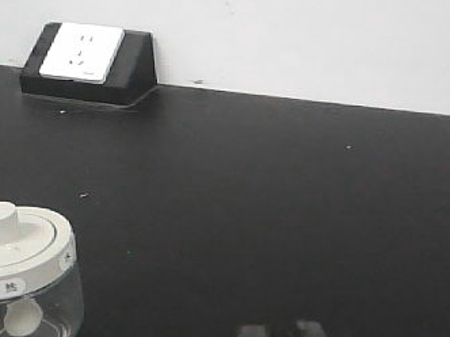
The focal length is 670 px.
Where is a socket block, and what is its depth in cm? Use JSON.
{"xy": [87, 62], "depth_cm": 82.7}
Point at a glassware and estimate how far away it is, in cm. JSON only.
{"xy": [6, 287], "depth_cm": 38.3}
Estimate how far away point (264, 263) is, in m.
0.54
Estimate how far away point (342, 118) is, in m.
0.80
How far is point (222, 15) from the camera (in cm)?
82.5
